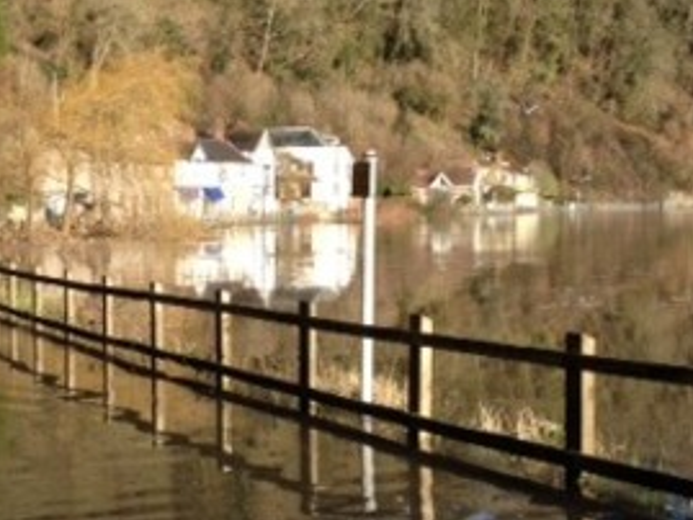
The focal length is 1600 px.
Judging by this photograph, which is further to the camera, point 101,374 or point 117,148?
point 117,148

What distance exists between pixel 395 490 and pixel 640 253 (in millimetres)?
48568

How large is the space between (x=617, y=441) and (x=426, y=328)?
365cm

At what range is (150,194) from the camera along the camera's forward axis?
61531 mm

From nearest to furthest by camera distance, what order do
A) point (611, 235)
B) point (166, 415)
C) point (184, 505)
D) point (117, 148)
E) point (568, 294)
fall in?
point (184, 505)
point (166, 415)
point (568, 294)
point (117, 148)
point (611, 235)

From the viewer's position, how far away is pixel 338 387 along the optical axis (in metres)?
16.2

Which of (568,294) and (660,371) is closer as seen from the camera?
(660,371)

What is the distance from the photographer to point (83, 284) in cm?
2033

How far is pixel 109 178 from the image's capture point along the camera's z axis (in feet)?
203

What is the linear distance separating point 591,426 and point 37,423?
4900 millimetres

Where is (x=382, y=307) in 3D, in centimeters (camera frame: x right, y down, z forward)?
(70, 95, 3212)

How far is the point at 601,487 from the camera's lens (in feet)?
35.8

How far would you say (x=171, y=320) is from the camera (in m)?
24.7

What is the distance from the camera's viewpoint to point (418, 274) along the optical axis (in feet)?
146

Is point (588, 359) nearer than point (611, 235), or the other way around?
point (588, 359)

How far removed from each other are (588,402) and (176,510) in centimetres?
275

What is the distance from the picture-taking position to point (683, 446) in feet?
49.6

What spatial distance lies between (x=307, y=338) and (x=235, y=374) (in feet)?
5.02

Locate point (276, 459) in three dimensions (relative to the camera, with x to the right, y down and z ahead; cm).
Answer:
(-50, 143, 1153)

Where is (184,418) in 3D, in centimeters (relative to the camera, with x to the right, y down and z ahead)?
(-138, 136, 1366)

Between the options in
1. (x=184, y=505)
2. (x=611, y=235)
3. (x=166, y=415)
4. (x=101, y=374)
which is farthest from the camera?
(x=611, y=235)

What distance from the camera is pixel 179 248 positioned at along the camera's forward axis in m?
58.7

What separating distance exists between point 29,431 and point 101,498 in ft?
9.94
